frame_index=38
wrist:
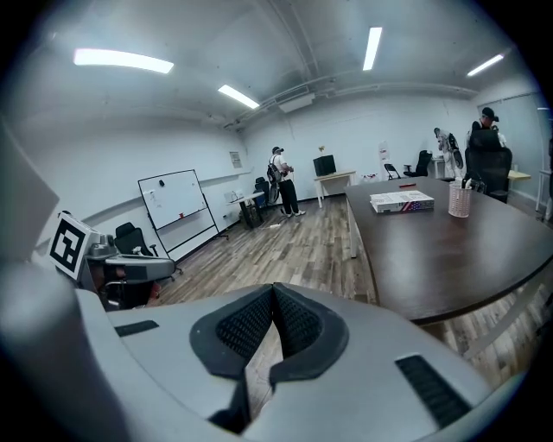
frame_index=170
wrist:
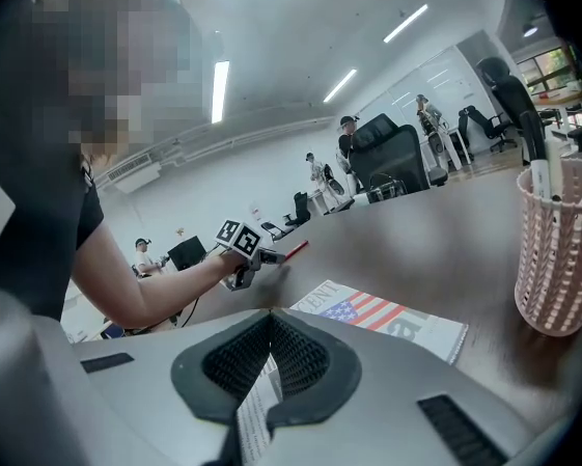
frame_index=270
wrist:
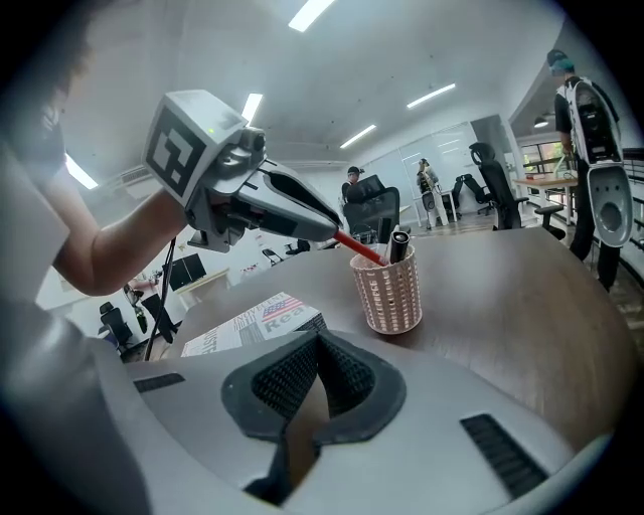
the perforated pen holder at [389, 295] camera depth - 16 cm
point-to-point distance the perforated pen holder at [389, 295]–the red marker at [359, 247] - 6 cm
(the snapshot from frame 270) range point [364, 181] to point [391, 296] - 129 cm
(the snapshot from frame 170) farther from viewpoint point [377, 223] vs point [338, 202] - point [338, 202]
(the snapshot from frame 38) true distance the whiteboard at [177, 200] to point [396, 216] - 301 cm
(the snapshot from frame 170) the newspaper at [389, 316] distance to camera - 12 cm
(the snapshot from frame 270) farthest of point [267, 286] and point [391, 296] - point [267, 286]
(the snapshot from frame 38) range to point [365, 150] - 292 cm
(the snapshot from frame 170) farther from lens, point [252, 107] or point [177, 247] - point [252, 107]
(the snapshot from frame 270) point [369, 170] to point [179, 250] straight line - 592 cm
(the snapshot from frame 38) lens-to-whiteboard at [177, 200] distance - 222 cm
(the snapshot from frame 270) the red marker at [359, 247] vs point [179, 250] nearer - the red marker at [359, 247]
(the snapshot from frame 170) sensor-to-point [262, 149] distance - 390 cm
